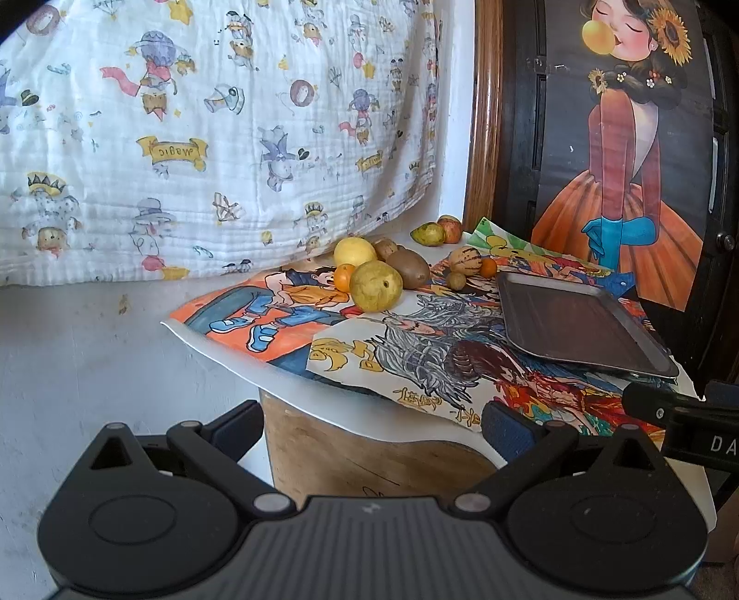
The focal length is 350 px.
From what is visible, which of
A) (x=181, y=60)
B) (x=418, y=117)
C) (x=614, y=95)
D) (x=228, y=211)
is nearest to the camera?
(x=181, y=60)

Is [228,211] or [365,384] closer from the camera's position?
[365,384]

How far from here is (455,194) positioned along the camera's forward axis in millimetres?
823

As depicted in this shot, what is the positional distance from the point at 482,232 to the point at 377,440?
715mm

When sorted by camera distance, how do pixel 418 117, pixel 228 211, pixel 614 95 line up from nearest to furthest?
pixel 228 211 → pixel 418 117 → pixel 614 95

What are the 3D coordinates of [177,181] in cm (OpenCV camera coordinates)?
(-17.1, -12.2, 24.7)

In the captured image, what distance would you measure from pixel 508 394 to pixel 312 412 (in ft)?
0.441

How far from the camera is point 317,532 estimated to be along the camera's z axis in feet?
0.167

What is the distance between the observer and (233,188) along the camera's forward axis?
29.9 cm

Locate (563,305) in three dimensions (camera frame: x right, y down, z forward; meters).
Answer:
(0.270, -0.021, 0.430)

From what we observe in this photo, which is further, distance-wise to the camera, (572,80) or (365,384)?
(572,80)

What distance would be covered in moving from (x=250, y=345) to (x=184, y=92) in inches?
9.29

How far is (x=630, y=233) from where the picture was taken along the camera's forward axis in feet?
2.565

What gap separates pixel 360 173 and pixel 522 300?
28.7 centimetres

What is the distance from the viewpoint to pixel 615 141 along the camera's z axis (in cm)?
70.9

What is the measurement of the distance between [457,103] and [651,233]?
0.683m

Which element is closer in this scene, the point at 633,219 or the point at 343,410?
the point at 343,410

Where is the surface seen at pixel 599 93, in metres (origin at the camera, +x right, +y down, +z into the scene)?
(0.669, -0.669, 0.674)

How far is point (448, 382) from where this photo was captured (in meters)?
0.226

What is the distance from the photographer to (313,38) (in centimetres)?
30.1

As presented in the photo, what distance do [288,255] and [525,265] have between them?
0.421m

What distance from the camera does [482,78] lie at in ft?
2.183

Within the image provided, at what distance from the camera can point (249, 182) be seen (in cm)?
31.1
